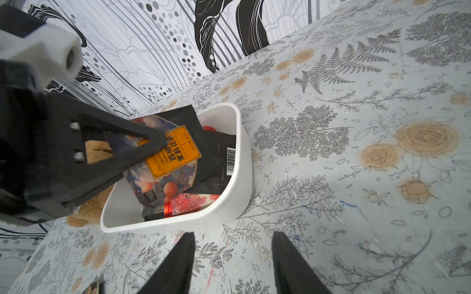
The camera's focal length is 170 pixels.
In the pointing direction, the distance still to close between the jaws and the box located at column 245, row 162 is 10.1 centimetres.
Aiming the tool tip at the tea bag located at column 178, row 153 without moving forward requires 5.8 centimetres to the left and 0.7 centimetres up.
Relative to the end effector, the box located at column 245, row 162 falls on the right.
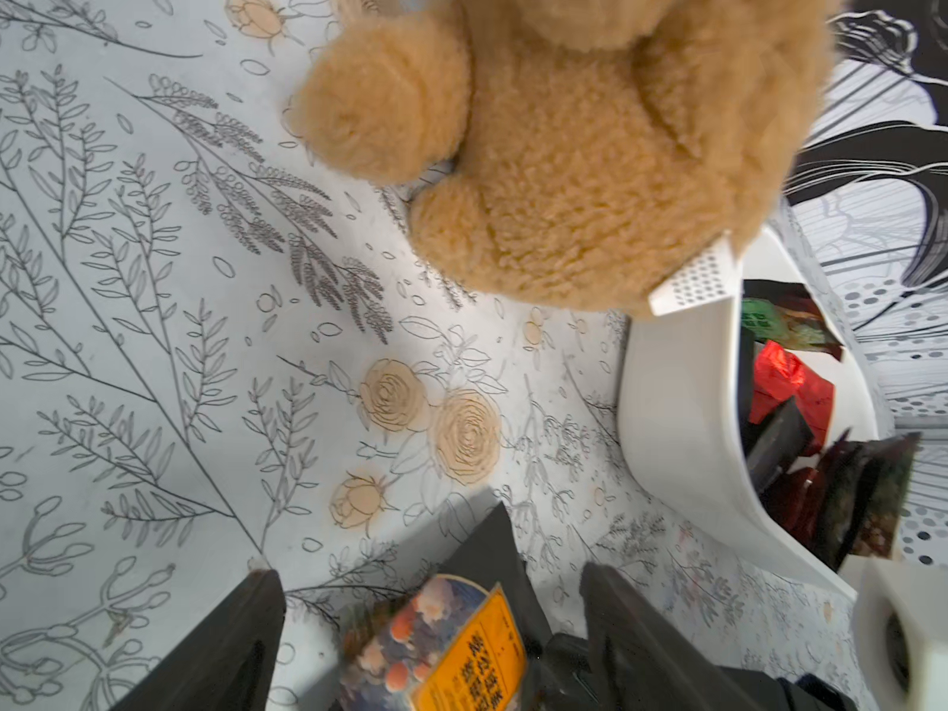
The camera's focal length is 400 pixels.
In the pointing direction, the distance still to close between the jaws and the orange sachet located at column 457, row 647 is 2.0 centimetres.
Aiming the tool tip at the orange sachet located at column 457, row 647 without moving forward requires 1.2 centimetres to the right and 5.9 centimetres down.
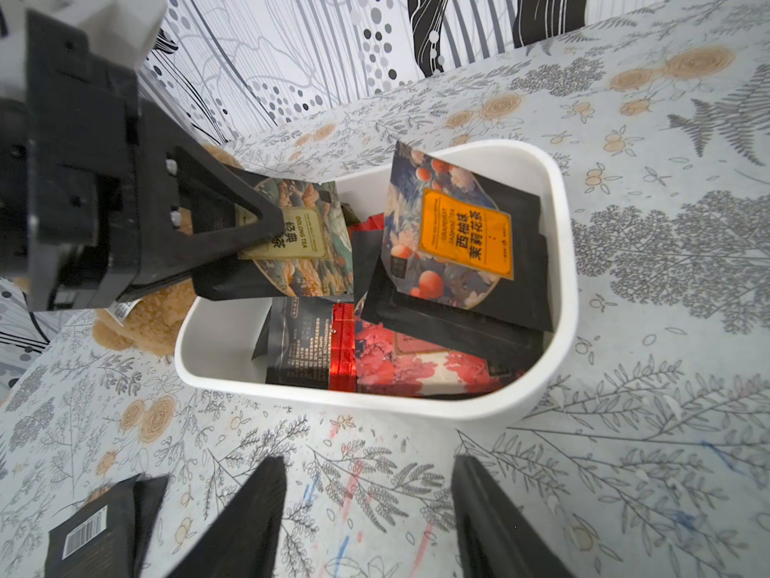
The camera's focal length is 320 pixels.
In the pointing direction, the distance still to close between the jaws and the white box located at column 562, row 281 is 5.6 centimetres.
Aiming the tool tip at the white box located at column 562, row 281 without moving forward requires 7.7 centimetres to the right and 3.2 centimetres up.
